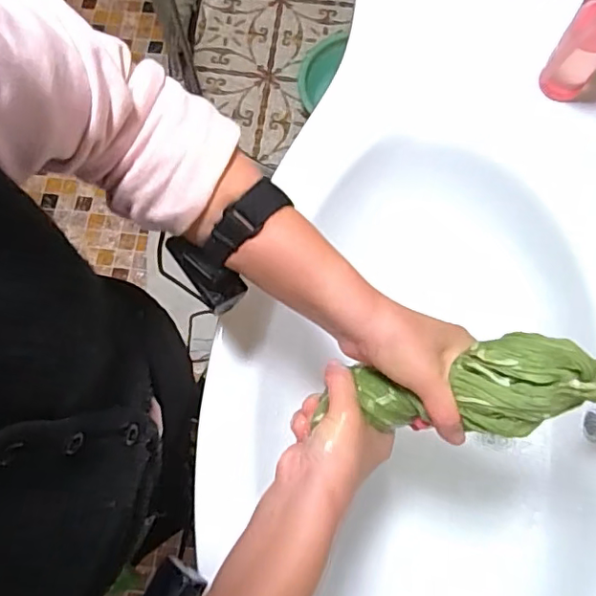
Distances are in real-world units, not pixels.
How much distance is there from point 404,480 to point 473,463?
0.08 metres

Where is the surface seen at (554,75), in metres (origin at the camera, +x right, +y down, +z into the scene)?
(0.288, -0.251, 0.614)

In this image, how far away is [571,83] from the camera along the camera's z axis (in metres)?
0.61

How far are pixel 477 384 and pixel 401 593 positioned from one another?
0.32 meters

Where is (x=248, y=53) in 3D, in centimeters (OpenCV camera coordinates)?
(-16.1, -79.6, 175.5)

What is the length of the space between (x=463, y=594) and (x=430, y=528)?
0.07m

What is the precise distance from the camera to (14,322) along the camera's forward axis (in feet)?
0.86

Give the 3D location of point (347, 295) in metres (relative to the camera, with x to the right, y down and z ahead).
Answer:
(0.034, -0.002, 0.376)

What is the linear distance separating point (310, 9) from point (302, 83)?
1.151 ft

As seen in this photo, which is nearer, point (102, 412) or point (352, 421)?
point (102, 412)

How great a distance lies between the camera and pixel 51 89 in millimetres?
276

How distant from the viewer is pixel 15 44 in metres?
0.26

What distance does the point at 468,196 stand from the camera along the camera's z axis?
26.58 inches

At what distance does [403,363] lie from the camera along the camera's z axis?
0.38 m

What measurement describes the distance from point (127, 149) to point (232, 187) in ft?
0.23

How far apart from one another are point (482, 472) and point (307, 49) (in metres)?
1.49

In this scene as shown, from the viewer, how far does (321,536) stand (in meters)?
0.36

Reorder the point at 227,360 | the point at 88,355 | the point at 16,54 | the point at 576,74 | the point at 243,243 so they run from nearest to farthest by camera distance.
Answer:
the point at 16,54 < the point at 88,355 < the point at 243,243 < the point at 227,360 < the point at 576,74

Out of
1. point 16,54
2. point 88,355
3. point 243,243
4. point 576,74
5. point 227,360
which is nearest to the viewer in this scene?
point 16,54

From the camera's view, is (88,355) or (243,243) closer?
(88,355)

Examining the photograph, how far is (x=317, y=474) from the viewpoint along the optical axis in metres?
0.38

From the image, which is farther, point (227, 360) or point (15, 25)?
point (227, 360)

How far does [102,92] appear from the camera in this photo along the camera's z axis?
31.9 cm
